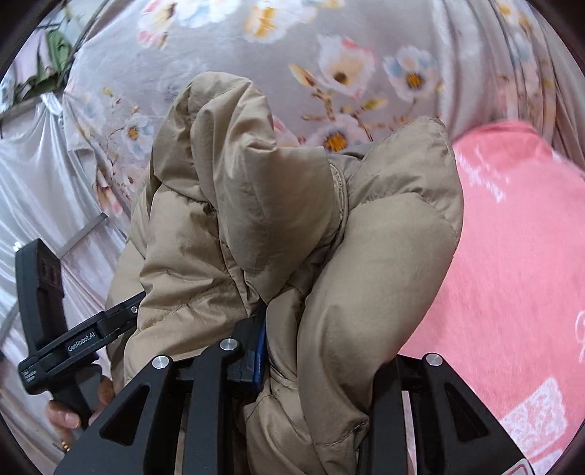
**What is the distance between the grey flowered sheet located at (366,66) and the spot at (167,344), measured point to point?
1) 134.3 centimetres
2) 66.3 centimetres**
2)

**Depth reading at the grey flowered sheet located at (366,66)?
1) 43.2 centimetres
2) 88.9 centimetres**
1)

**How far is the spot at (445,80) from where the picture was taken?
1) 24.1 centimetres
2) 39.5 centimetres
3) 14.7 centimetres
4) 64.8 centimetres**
2)

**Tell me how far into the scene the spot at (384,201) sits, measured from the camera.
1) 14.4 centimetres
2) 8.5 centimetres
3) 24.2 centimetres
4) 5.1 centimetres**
2)

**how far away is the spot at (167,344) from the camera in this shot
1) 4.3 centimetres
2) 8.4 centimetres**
2)

